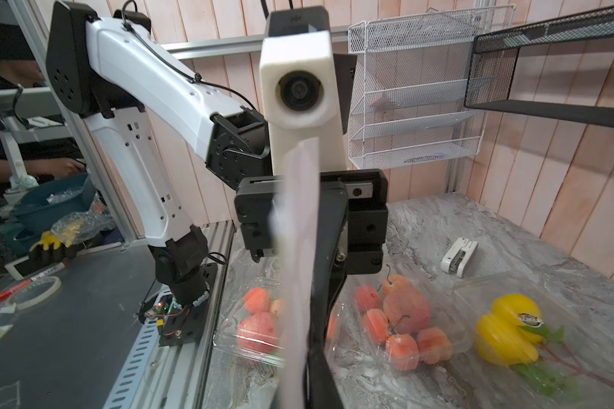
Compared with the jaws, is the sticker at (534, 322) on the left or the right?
right
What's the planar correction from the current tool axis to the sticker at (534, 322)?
right: 286 mm, down: 161 mm
